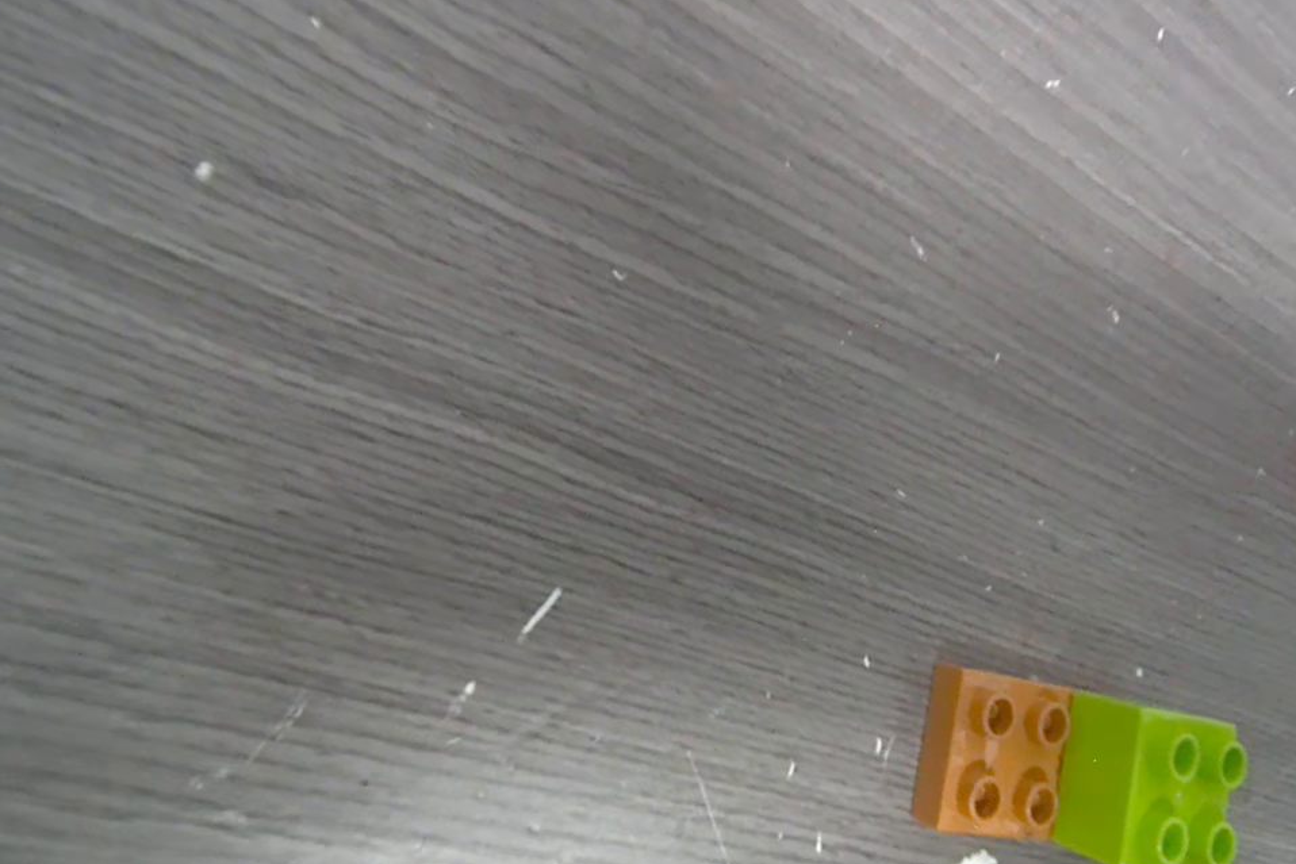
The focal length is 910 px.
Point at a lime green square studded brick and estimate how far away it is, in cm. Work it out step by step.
Pixel: (1151, 774)
Endpoints: (1061, 776), (1228, 801)
Span in the image = √((1228 - 1061)² + (801 - 776)²) = 169 px
Physical span ≈ 3.8 cm
Depth = focal length · physical span / span in the image = 910 · 3.8 / 169 = 20.5 cm
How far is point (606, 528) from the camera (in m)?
0.163
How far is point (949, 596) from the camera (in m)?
0.200
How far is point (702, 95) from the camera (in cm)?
17.2
